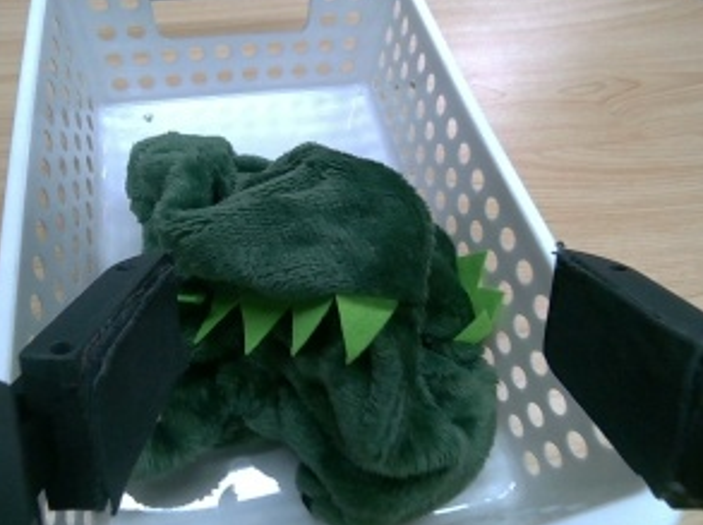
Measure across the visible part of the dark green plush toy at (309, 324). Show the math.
Physical size ≈ 11.5 cm
Edge pixels: (302, 497), (318, 145)
Apparent size = √((318 − 302)² + (497 − 145)²) = 352 px
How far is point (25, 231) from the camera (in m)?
0.162
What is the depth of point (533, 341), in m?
0.182
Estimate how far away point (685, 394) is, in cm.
6.7
